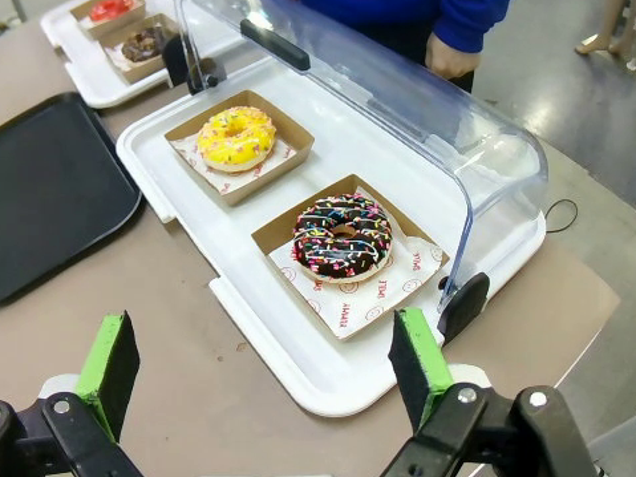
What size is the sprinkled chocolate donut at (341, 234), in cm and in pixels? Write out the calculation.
True size: about 8.9 cm
Opposite edges: (295, 237), (391, 237)
Apparent size = 391 - 295 = 96 px
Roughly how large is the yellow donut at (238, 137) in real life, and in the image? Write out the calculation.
True size: about 9.0 cm
Opposite edges: (202, 156), (271, 122)
Apparent size = sqrt((271 - 202)^2 + (156 - 122)^2) = 77 px
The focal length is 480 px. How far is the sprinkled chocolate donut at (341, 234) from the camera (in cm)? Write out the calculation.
Depth = focal length * true size / apparent size = 480 * 8.9 / 96 = 44.5 cm
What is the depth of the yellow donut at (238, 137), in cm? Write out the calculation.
Depth = focal length * true size / apparent size = 480 * 9.0 / 77 = 56.1 cm
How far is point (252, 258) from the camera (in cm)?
47.5
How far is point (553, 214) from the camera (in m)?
1.410
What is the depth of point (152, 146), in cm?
60.1
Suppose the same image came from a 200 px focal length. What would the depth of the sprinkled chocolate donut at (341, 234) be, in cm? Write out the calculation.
Depth = focal length * true size / apparent size = 200 * 8.9 / 96 = 18.5 cm
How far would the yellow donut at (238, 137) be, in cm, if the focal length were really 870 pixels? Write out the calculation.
Depth = focal length * true size / apparent size = 870 * 9.0 / 77 = 101.7 cm
